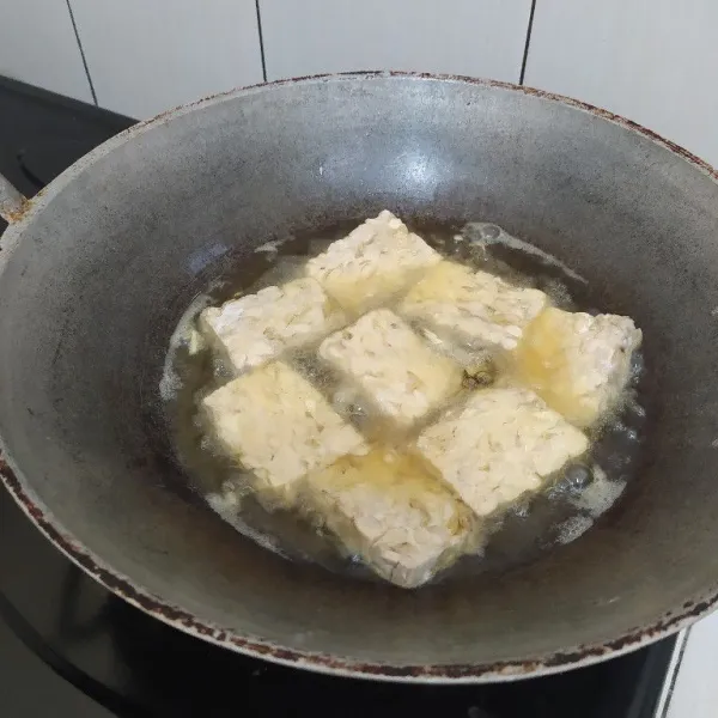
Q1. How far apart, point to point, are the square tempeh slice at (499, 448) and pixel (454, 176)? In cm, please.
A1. Around 14.9 centimetres.

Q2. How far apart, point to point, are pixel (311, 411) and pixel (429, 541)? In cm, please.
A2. Around 8.0 centimetres.

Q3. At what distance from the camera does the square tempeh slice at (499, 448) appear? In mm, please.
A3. The square tempeh slice at (499, 448) sits about 462 millimetres away.

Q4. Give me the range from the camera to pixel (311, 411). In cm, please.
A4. Close to 47.3 centimetres.

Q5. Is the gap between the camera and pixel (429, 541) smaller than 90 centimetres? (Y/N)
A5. Y

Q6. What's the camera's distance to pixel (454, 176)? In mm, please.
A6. Maybe 542 millimetres.

